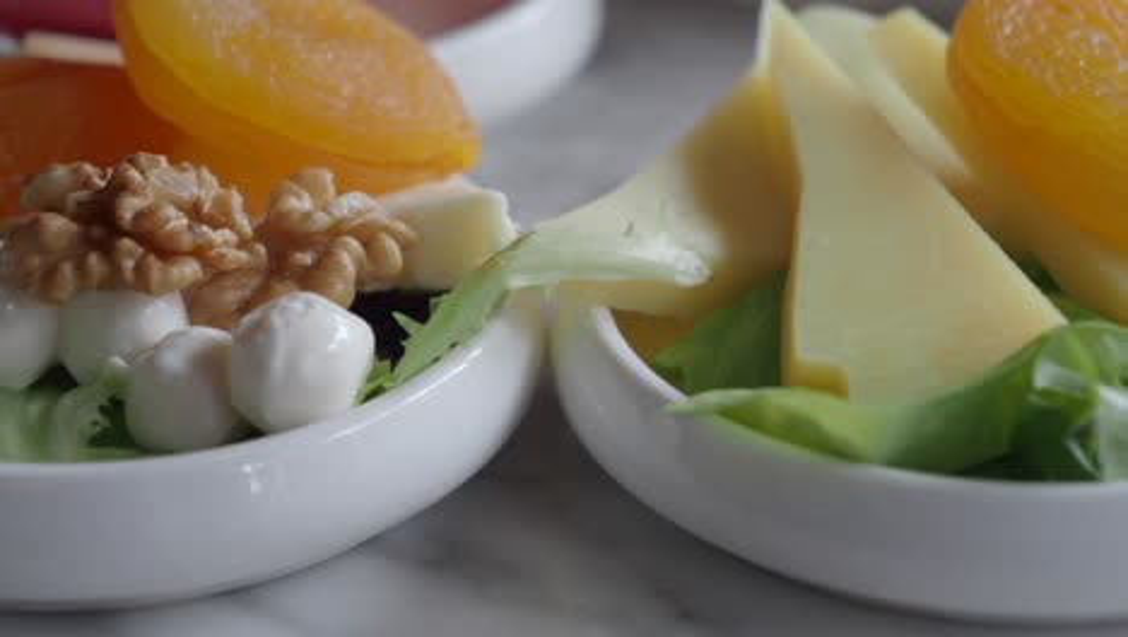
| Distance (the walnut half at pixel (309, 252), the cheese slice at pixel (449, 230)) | 1.8 cm |
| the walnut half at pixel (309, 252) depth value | 32.1 cm |
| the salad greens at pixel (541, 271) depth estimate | 31.8 cm |
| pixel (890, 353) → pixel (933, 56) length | 7.8 cm |
